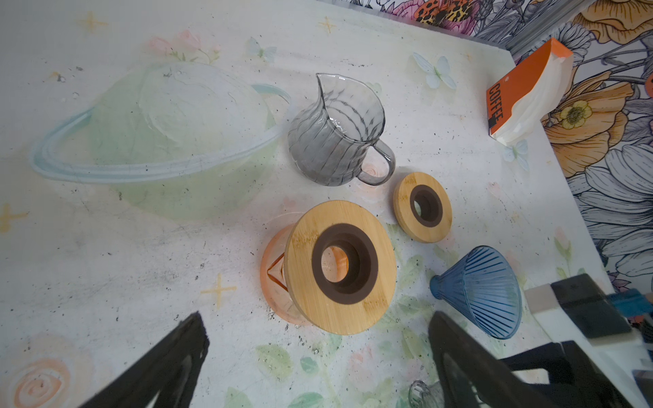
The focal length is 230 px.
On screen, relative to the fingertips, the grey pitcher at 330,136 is higher.
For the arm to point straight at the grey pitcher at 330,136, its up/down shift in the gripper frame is 0.031 m up.
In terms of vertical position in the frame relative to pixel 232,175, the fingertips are further down.
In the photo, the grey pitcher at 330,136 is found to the right of the gripper.
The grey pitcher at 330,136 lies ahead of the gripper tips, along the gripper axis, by 0.184 m.
